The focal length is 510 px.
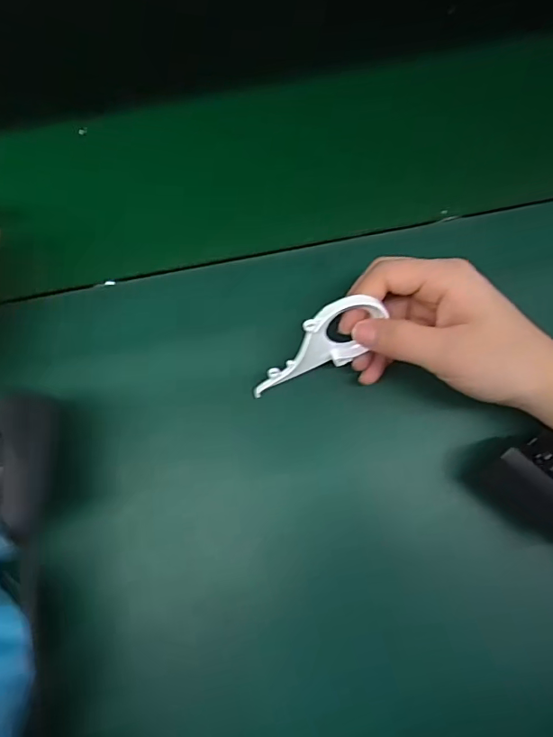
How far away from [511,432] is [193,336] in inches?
8.22

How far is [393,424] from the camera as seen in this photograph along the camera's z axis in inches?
13.73

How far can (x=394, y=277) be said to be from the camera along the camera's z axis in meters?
0.277

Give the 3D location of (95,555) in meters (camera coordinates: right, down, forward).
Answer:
(-0.116, 0.120, 0.327)

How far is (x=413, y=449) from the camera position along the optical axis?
351 millimetres

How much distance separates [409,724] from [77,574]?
0.244m

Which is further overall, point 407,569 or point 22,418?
point 407,569

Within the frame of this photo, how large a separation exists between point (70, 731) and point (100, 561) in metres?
0.095

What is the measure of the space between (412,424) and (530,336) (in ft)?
0.325

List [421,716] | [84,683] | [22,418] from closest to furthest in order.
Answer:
[22,418] → [84,683] → [421,716]

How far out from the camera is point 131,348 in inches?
13.42

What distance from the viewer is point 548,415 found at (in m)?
0.278

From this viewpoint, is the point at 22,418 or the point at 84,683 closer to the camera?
the point at 22,418

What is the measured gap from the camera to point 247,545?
376 mm

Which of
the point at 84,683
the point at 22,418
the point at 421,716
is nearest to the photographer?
the point at 22,418

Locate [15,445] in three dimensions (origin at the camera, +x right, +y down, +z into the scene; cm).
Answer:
(-13.1, 3.9, 25.5)

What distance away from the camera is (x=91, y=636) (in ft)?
1.041

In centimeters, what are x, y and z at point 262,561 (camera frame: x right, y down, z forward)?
(-1.0, 14.1, 37.1)

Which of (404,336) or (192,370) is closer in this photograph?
(404,336)

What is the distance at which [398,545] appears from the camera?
370 mm

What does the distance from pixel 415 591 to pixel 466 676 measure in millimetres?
58

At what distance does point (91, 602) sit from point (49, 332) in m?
0.175

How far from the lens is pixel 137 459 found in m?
0.340
